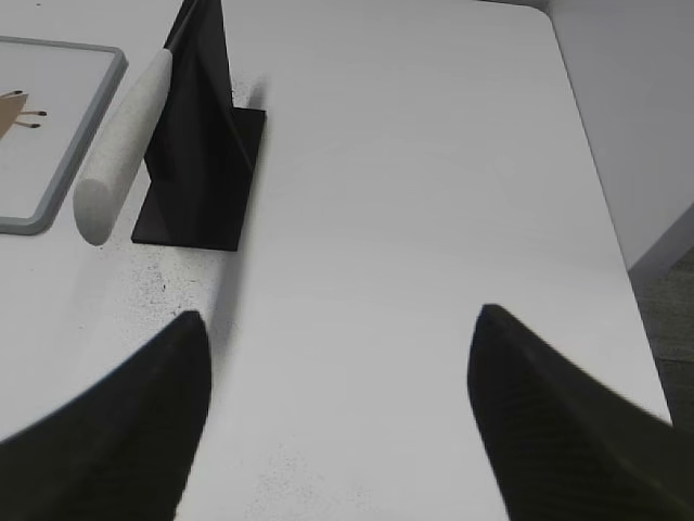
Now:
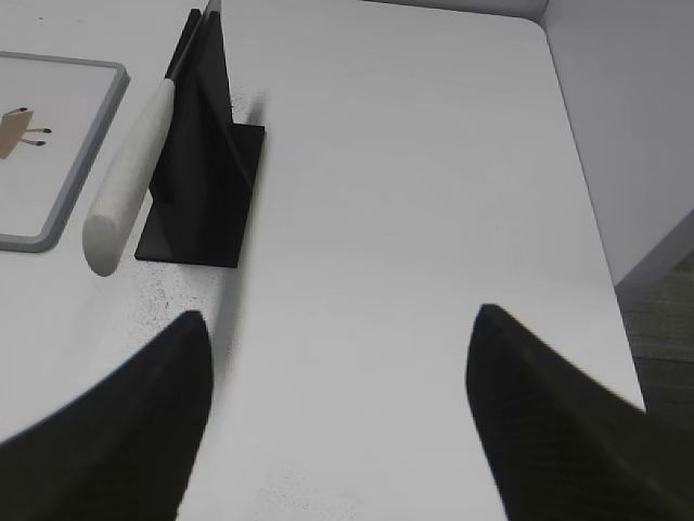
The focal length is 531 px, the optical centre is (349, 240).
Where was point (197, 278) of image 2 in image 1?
[196, 261]
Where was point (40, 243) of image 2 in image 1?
[33, 225]
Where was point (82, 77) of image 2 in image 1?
[80, 61]
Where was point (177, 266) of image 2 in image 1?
[175, 249]
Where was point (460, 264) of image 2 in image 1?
[467, 248]
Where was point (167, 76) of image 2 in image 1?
[165, 46]
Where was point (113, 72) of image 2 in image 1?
[111, 56]
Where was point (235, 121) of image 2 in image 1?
[236, 105]
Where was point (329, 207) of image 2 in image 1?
[331, 191]
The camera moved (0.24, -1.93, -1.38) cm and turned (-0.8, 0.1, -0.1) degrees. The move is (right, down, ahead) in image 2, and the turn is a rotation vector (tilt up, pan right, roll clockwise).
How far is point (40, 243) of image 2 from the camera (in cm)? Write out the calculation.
In image 1: (33, 225)
Lens distortion: small
Corrected for the turn = (33, 225) rotated by (0.8, -0.1, 0.1) degrees = (32, 217)
Shift in y = 217 - 243 = -26 px
Pixels from centre = 217 - 240 = -23 px
Depth = (focal length · move down - pixels from centre · move ahead) / shift = (531 · (-1.93) - (-23) · (-1.38)) / (-26) = (-1024.83 - 31.74) / (-26) = -1056.57 / (-26) = 40.6 cm
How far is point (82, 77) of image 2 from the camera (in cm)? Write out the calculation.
In image 1: (80, 61)
Lens distortion: small
Corrected for the turn = (80, 61) rotated by (0.8, -0.1, 0.1) degrees = (78, 52)
Shift in y = 52 - 77 = -25 px
Pixels from centre = 52 - 240 = -188 px
Depth = (focal length · move down - pixels from centre · move ahead) / shift = (531 · (-1.93) - (-188) · (-1.38)) / (-25) = (-1024.83 - 259.44) / (-25) = -1284.27 / (-25) = 51.4 cm
